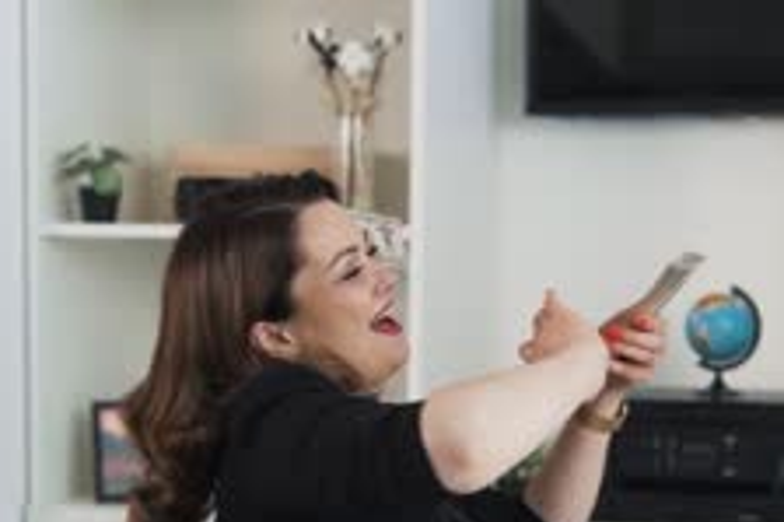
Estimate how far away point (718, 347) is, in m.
3.982
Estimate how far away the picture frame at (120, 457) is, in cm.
415.6
